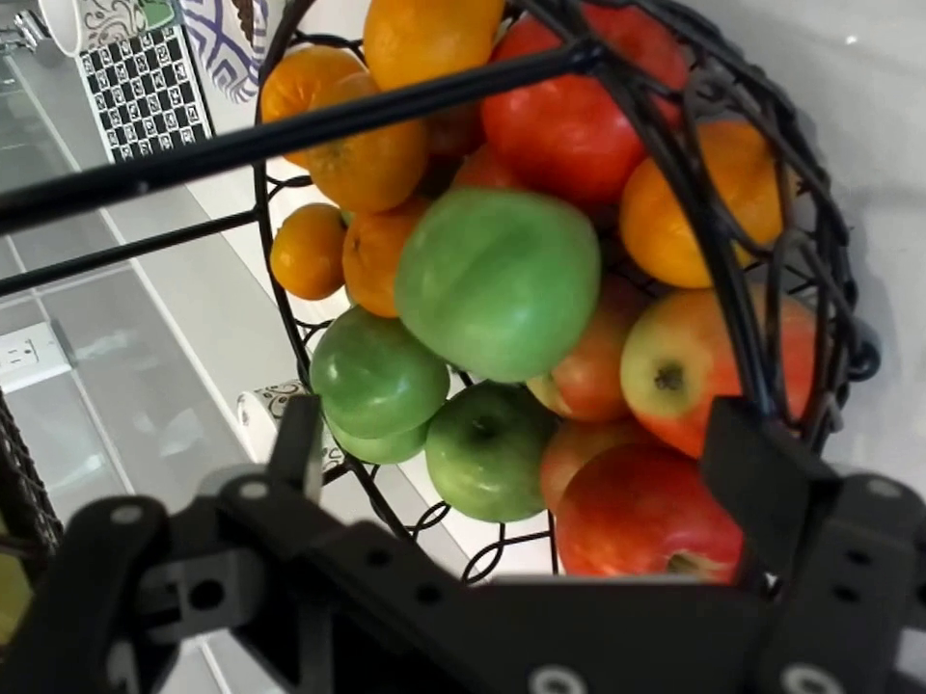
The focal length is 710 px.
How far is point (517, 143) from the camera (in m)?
0.255
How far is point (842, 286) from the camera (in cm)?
22.7
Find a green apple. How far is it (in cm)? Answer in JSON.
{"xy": [499, 266], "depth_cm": 23.0}
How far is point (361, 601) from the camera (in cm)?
8.4
